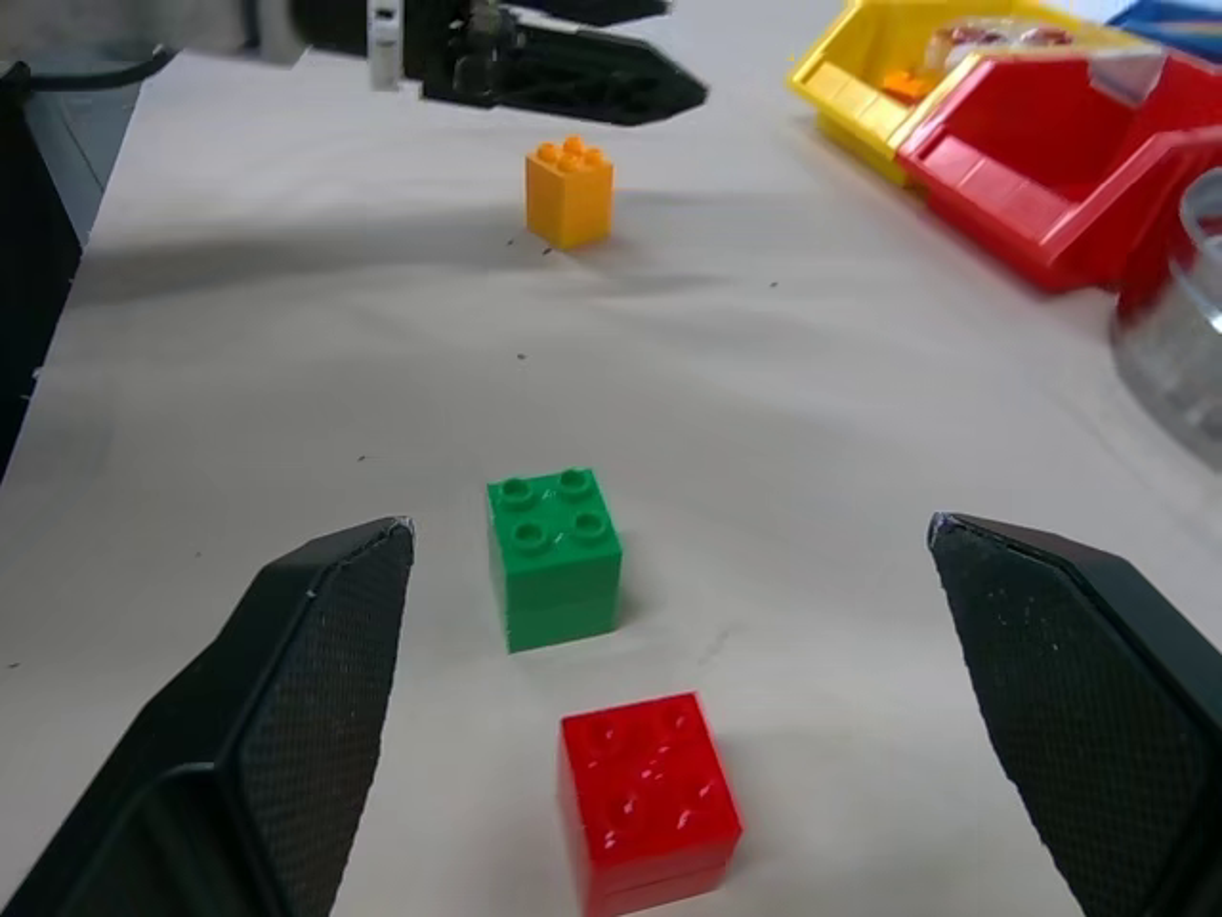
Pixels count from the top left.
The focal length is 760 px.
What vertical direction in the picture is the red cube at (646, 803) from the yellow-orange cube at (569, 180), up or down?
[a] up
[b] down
b
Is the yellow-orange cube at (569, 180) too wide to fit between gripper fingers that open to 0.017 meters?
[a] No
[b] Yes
b
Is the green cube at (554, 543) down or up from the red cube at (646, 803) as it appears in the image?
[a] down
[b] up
b
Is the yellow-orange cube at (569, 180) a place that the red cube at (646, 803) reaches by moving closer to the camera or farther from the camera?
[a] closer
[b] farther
b
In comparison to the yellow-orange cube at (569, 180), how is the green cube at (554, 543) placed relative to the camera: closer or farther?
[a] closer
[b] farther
a
